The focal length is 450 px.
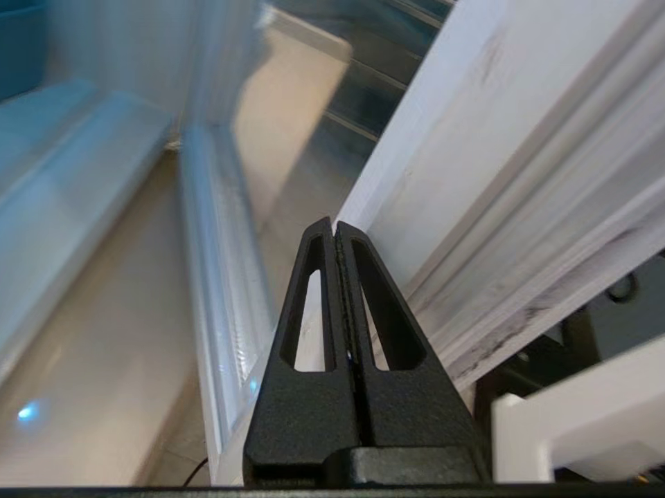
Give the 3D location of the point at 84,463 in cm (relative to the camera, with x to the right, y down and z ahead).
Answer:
(-15.8, 13.6, 27.0)

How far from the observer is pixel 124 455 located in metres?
0.282

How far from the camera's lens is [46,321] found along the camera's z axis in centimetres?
31.3

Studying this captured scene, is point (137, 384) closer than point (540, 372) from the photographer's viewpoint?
Yes

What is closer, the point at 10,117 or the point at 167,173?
the point at 10,117

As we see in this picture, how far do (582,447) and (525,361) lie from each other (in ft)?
0.466

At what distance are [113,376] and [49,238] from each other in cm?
10.9

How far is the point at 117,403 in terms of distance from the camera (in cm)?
30.0

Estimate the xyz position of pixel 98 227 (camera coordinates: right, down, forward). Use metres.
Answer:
(-0.184, -0.017, 0.337)

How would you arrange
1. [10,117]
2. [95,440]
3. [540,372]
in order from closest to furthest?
[95,440], [10,117], [540,372]

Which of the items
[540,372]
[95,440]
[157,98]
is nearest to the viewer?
[95,440]

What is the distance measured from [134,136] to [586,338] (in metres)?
0.580

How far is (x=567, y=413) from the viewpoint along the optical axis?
384 mm

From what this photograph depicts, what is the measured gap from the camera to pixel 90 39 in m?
0.378

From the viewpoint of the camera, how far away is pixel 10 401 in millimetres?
272

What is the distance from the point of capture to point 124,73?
1.316 ft

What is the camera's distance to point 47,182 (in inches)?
13.14

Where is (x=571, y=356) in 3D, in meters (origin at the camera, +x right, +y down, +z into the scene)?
(0.282, 0.128, 0.557)

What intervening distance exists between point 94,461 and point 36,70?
1.074 ft

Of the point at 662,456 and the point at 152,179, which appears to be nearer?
the point at 662,456

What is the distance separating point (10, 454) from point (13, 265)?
119mm

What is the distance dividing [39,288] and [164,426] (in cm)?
12.6

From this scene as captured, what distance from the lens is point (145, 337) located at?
0.339 m
